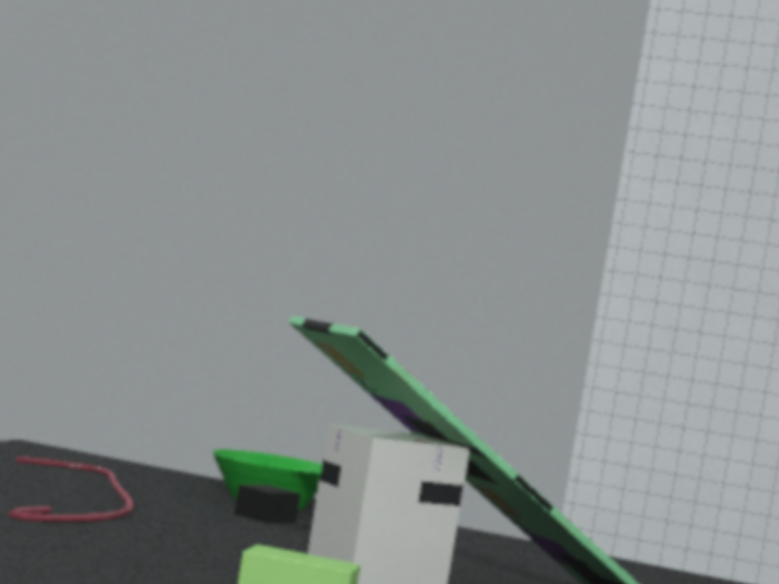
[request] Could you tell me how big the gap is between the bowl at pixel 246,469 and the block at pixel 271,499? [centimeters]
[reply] 1.7 centimeters.
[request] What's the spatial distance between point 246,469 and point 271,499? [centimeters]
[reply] 6.3 centimeters.
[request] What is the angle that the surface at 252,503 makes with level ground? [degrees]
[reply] 90°.
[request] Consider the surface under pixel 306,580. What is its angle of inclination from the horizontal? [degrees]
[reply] 90°.
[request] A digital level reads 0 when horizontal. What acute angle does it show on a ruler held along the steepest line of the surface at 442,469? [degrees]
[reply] 90°.
